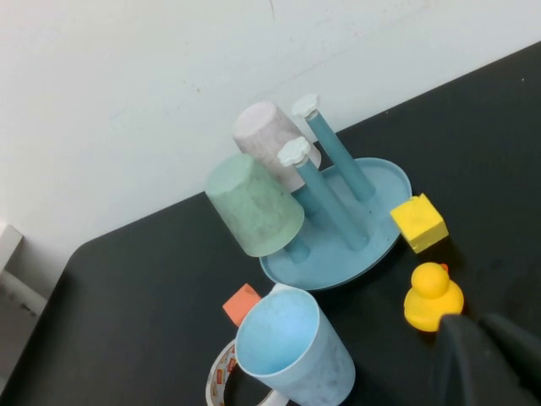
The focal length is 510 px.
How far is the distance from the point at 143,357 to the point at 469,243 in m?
0.333

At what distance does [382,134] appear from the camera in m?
0.548

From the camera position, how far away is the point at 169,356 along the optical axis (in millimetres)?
500

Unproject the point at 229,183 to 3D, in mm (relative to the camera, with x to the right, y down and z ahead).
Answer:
(-28, -21, 416)

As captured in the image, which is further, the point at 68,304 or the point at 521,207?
the point at 68,304

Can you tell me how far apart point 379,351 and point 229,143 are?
0.354 metres

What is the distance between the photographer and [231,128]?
0.630 meters

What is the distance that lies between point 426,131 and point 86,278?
0.483m

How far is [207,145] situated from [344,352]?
0.367m

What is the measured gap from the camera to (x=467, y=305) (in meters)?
0.362

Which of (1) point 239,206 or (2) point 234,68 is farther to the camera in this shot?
(2) point 234,68

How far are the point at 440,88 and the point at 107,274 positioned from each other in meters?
0.470

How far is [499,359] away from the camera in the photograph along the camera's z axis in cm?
9.2

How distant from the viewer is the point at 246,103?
1.978ft

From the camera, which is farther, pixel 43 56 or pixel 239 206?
pixel 43 56

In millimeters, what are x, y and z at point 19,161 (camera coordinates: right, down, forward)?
(-340, -67, 716)

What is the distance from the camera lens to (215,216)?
0.630 metres

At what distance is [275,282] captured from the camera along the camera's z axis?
0.470 meters

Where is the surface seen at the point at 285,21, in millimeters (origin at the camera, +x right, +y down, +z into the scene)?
(22, -194, 529)

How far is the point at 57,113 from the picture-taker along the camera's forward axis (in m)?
0.649

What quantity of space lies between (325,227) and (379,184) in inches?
2.60
